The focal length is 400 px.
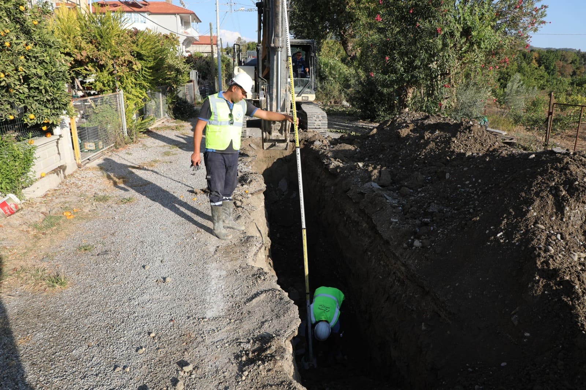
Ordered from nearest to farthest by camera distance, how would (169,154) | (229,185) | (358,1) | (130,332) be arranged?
(130,332) → (229,185) → (169,154) → (358,1)

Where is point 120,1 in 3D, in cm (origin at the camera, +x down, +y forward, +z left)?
(-1768, 3619, 1577)

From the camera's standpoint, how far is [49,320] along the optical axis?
368cm

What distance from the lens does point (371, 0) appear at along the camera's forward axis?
20.6 m

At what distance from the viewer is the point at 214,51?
180 feet

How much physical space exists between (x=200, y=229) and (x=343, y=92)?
19503 millimetres

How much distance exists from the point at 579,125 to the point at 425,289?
8148 mm

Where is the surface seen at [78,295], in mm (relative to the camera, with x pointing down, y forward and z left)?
(1042, 4121, 2234)

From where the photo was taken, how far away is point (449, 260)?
4508 mm

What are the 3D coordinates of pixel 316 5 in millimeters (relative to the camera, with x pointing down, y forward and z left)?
(-10739, 22453, -1359)

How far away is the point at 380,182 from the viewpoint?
6.58 m

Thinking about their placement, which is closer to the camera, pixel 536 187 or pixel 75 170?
pixel 536 187

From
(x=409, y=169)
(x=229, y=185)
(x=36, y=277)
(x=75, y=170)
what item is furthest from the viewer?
(x=75, y=170)

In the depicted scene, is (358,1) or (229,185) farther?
(358,1)

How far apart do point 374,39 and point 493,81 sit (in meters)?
4.51

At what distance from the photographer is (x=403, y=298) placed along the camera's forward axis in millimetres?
4863

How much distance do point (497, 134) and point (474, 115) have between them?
2206 millimetres

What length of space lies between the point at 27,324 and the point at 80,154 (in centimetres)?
601

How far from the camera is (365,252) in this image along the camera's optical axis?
5965mm

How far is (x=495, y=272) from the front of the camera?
4051 millimetres

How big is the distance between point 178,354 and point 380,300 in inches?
116

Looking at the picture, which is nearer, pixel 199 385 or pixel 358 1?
pixel 199 385

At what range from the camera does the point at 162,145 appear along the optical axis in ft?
39.3
